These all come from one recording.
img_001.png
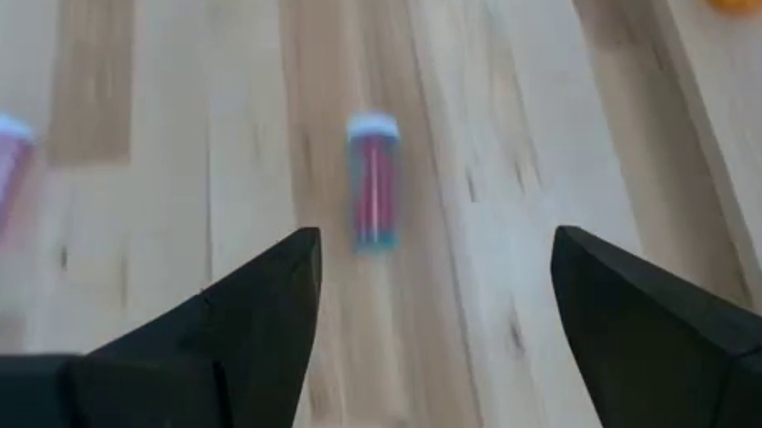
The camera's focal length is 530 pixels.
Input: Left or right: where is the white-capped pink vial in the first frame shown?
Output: left
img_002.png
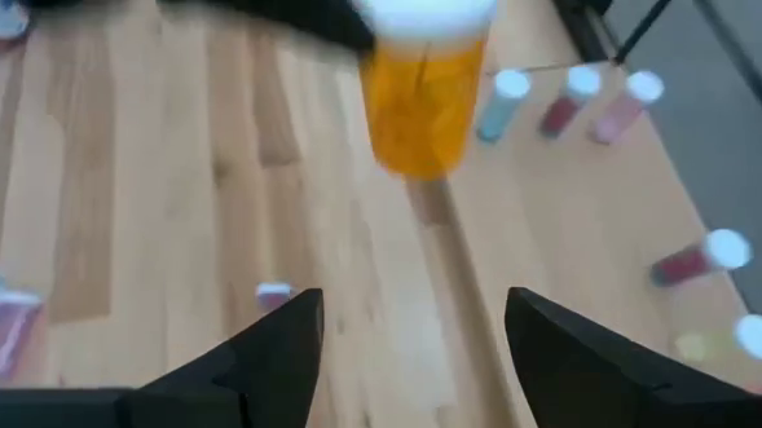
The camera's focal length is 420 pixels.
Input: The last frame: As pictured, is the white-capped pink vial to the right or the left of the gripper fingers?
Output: right
